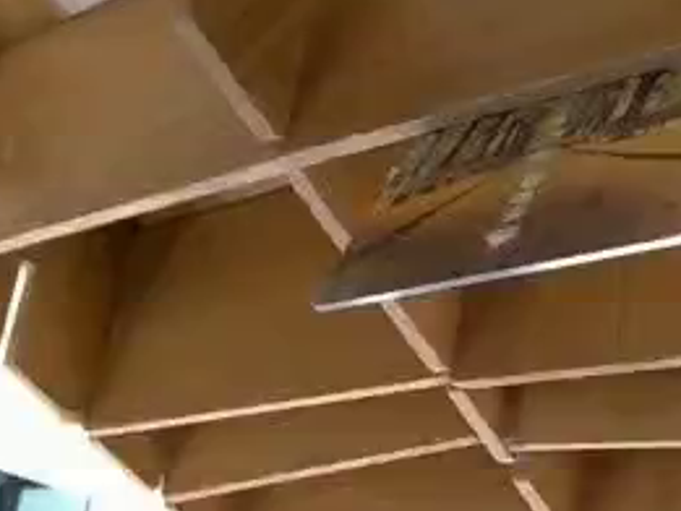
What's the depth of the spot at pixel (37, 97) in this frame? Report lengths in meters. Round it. Depth: 0.25 meters.
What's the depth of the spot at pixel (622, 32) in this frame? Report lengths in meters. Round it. Depth: 0.15 meters.
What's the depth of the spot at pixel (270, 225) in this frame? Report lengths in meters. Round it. Depth: 0.26 meters.
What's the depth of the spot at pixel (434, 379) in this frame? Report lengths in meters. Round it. Depth: 0.21 meters.
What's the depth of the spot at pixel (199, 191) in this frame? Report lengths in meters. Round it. Depth: 0.20 meters.
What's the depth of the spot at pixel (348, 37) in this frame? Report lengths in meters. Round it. Depth: 0.19 meters.
